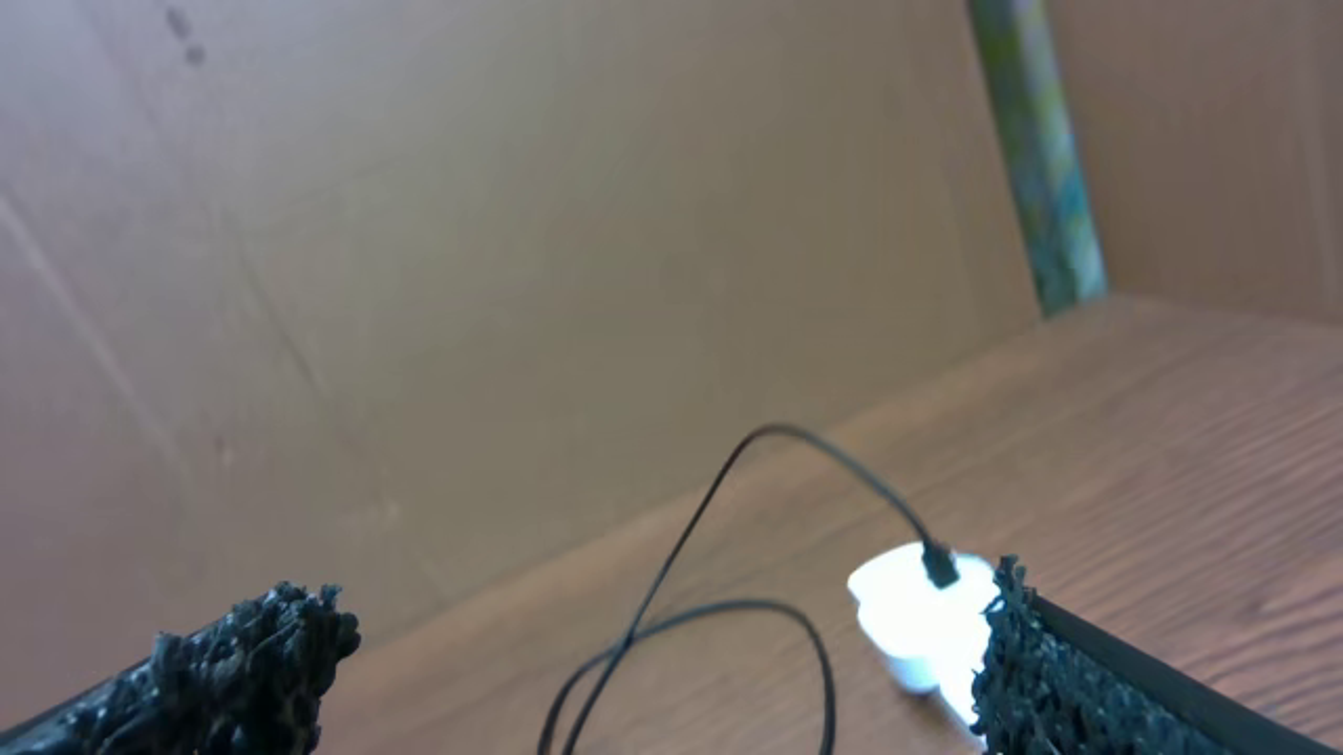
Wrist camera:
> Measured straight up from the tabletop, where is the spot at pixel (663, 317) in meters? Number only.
0.165
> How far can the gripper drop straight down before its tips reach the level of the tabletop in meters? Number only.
0.243
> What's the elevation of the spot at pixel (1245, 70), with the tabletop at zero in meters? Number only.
0.184
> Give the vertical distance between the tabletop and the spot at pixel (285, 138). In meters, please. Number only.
0.432
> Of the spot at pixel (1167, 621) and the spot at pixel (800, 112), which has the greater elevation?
spot at pixel (800, 112)
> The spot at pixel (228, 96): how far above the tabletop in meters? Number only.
0.477
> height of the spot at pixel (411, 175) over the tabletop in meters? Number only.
0.367
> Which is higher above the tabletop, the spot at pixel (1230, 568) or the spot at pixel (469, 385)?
spot at pixel (469, 385)
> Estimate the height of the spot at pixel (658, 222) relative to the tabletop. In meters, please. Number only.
0.245
